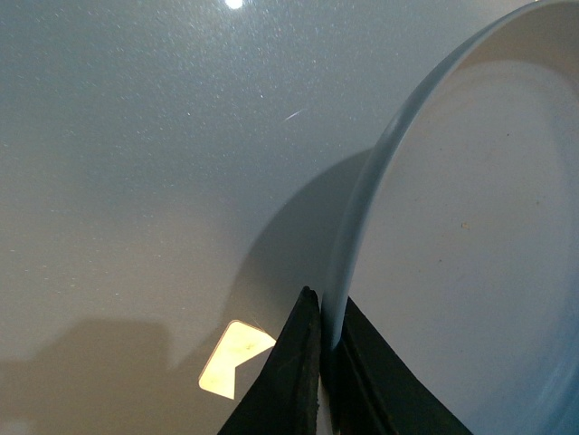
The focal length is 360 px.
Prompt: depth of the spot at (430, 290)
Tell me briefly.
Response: The camera is separated from the spot at (430, 290) by 13.4 centimetres.

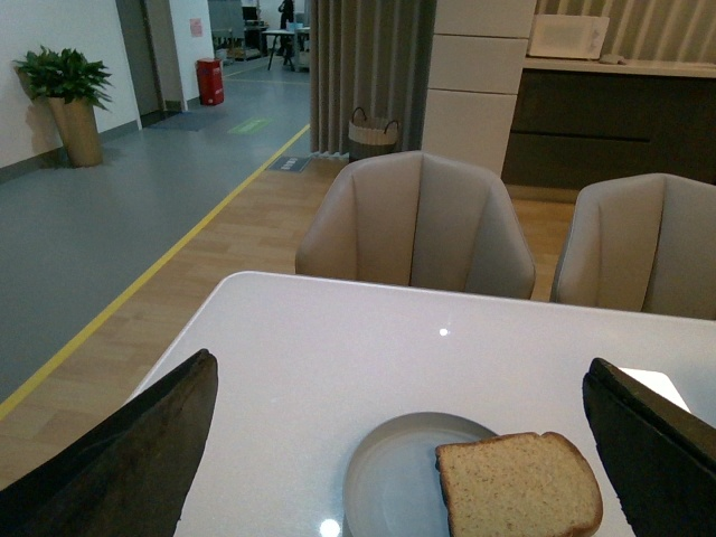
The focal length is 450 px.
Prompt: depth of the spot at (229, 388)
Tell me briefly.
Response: The camera is separated from the spot at (229, 388) by 58.2 centimetres.

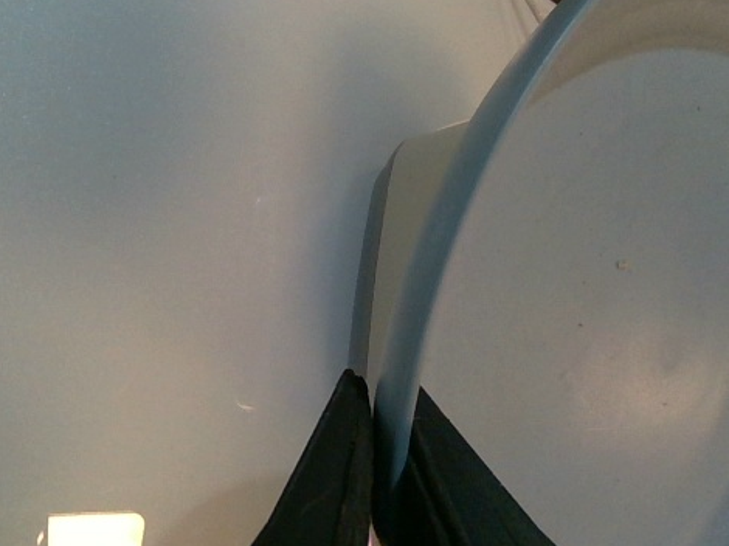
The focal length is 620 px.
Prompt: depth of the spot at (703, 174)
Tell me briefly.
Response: The camera is separated from the spot at (703, 174) by 15.1 centimetres.

